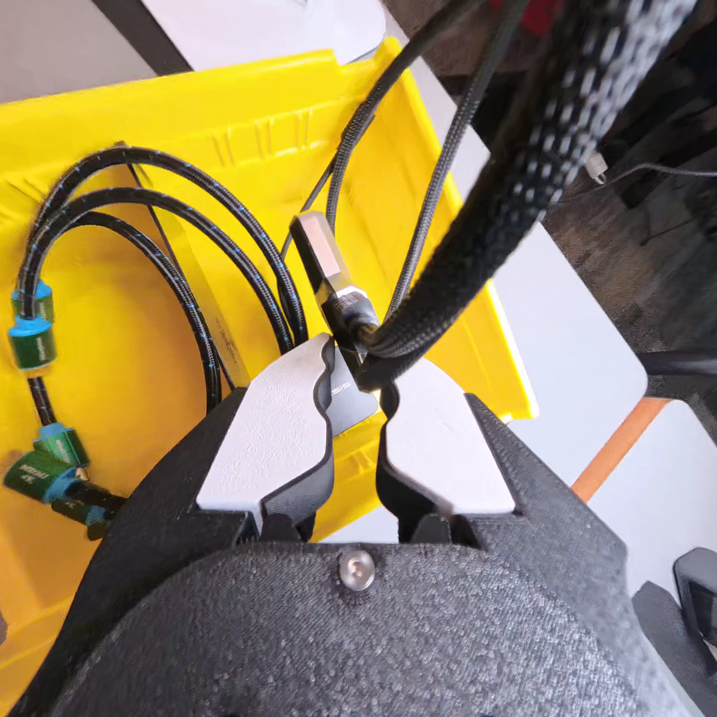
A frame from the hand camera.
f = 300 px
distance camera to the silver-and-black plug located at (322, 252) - 131 mm
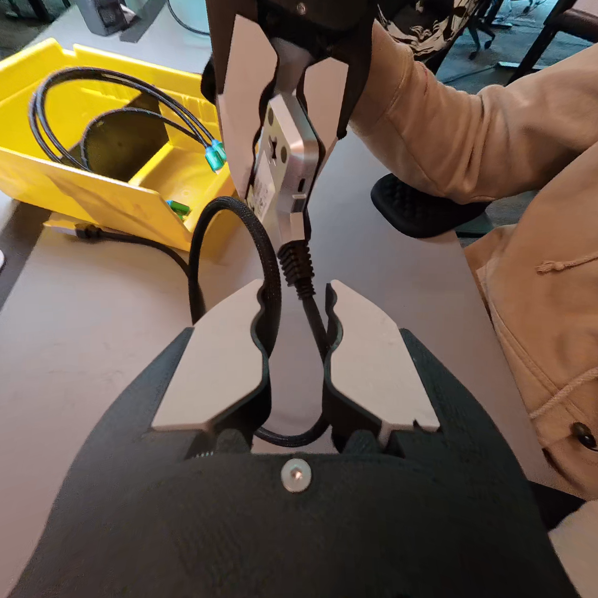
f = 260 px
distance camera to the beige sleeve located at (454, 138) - 311 mm
